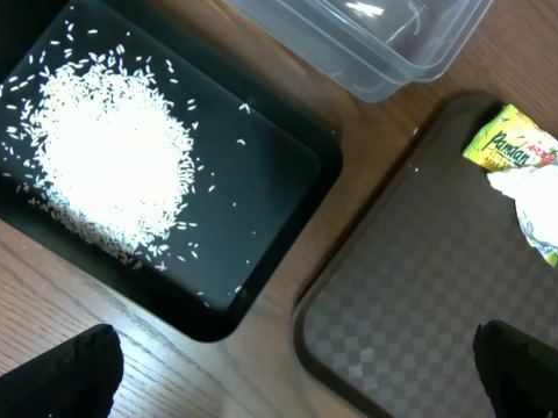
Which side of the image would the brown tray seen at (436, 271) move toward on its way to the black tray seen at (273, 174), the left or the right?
left
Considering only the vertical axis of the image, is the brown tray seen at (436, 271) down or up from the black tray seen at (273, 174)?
down
